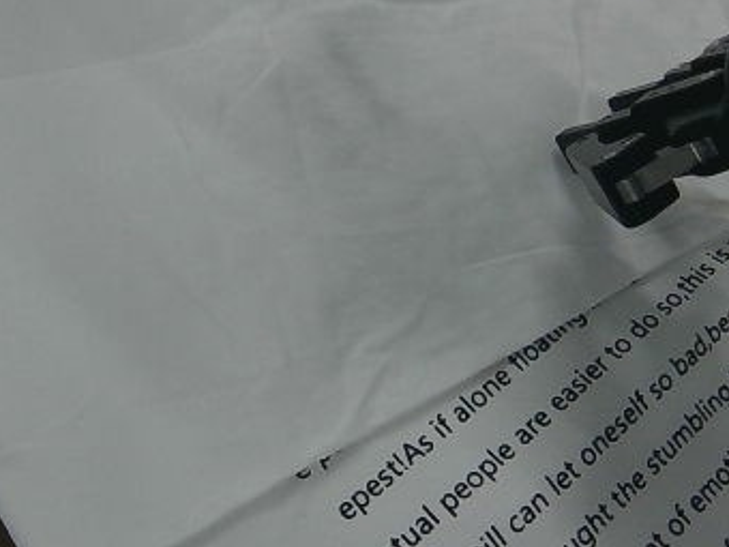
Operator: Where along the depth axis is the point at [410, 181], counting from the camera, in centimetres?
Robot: Around 44.5 centimetres.
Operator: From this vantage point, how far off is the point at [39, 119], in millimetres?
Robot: Roughly 417 millimetres from the viewpoint.
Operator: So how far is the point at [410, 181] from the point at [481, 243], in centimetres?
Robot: Around 4.1 centimetres, point to point.
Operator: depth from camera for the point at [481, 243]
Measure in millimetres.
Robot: It's about 442 millimetres away.
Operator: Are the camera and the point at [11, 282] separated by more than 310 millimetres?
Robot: yes
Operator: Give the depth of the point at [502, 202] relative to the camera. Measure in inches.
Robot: Estimated at 17.8 inches.
